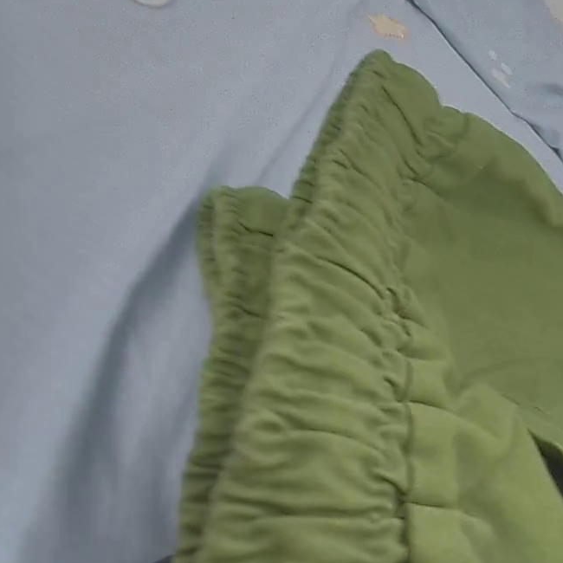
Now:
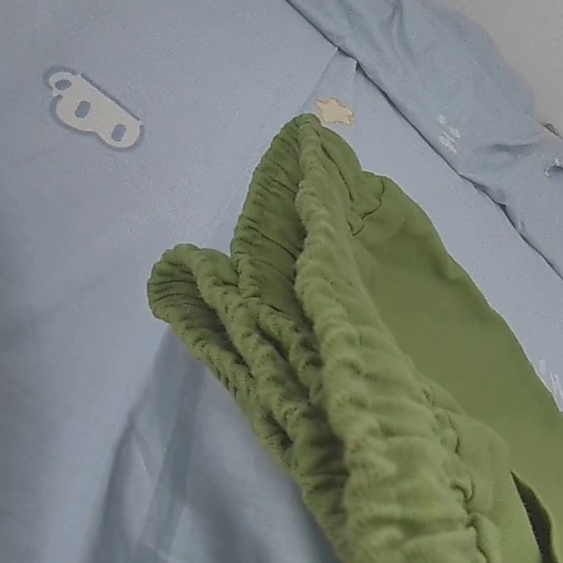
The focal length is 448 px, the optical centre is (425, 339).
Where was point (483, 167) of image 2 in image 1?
[537, 107]
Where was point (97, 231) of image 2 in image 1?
[111, 75]
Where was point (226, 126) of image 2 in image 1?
[270, 9]
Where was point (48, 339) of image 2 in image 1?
[29, 179]
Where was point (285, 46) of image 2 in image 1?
out of view
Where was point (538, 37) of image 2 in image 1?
out of view
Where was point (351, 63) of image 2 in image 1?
out of view
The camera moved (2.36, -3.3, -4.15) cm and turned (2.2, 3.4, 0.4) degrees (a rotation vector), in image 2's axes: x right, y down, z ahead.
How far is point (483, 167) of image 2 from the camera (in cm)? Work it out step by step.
Match in image 1: (537, 107)
Lens distortion: too large to triangulate
Depth ≈ 49.5 cm
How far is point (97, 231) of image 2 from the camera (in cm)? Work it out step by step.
Match in image 1: (111, 75)
Lens distortion: too large to triangulate
Depth ≈ 14.2 cm
